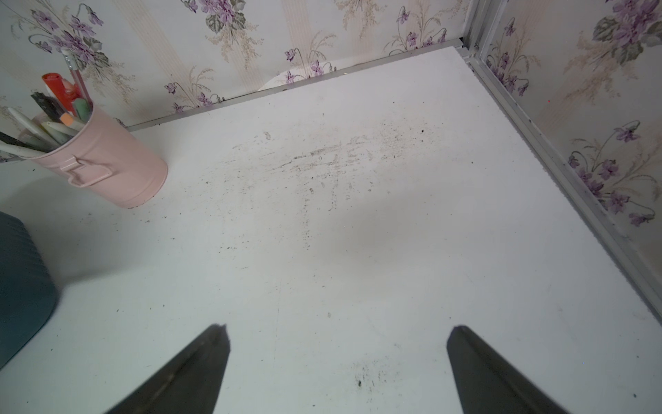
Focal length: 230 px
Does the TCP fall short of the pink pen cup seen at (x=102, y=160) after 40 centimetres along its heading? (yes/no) No
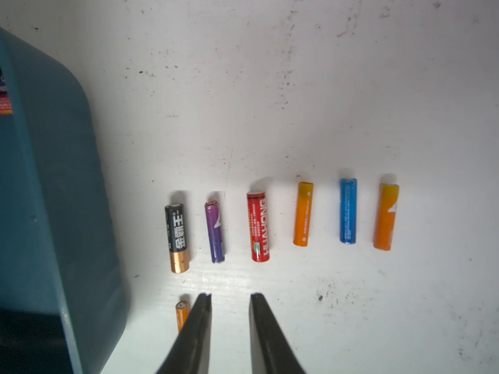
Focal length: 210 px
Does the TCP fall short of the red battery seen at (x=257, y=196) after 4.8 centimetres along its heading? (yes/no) Yes
